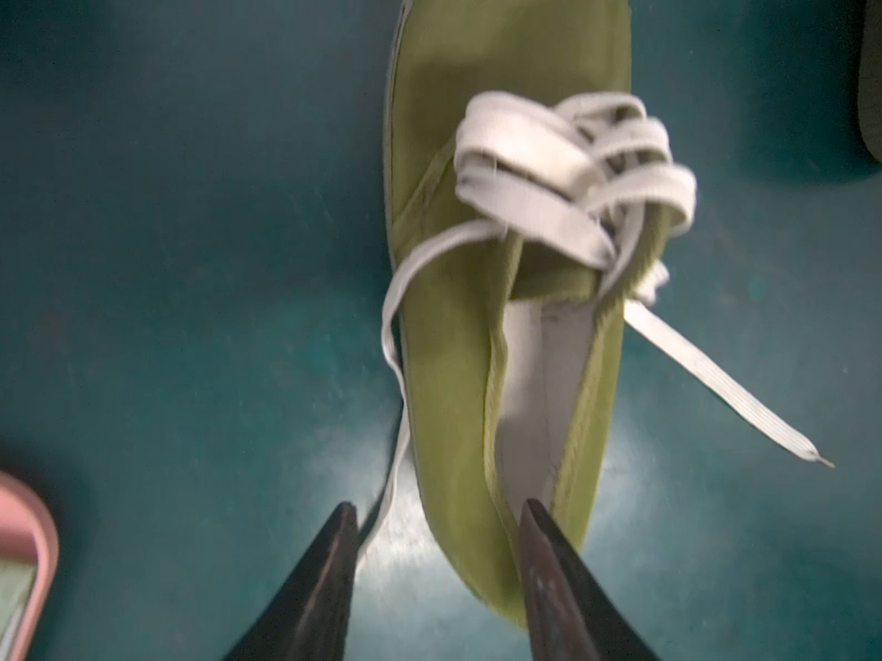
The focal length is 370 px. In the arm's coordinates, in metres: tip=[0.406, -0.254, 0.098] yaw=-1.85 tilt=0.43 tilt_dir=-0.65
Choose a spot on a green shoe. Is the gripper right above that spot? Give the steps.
Green shoe: pixel (480, 329)
Going straight down, the gripper lands at: (418, 458)
Gap right in the image ~ 0.020 m
Gap up in the image ~ 0.046 m
Image right, in the arm's axes = (cos(yaw), sin(yaw)) = (cos(-1.85), sin(-1.85)) = (-0.276, -0.961)
Image up, in the arm's axes = (-sin(yaw), cos(yaw)) = (0.961, -0.276)
Move = gap right * image right + gap up * image up = 0.020 * (-0.276, -0.961) + 0.046 * (0.961, -0.276) = (0.039, -0.032) m
Goal = tip + move = (0.406, -0.254) + (0.039, -0.032) = (0.445, -0.286) m
Length of the move = sqrt(0.039**2 + (-0.032)**2) = 0.050 m
Lined up (within 0.02 m)? 0.050 >= 0.02, so no
